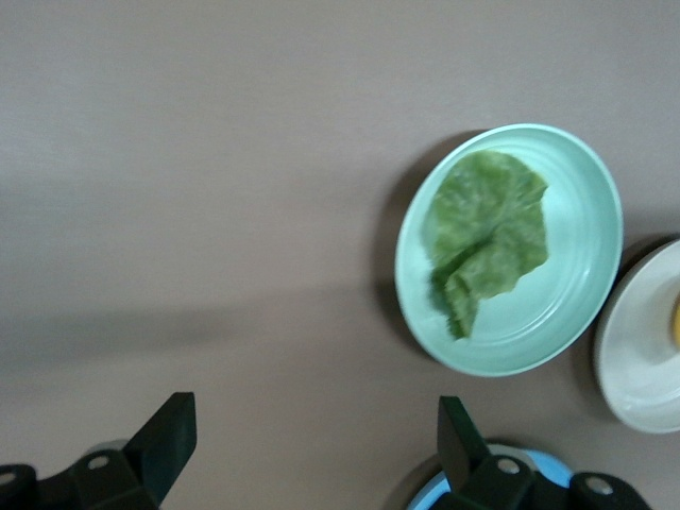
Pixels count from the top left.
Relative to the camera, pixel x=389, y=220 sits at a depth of 12.0 inches.
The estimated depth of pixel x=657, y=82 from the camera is 13.4 inches.
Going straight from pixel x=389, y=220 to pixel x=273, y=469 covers 8.4 inches.
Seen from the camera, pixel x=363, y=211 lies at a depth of 11.8 inches.
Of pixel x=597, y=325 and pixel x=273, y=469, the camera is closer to pixel x=273, y=469.
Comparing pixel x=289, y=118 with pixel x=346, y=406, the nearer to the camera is pixel x=289, y=118.
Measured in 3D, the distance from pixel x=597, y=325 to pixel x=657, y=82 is 8.4 inches.
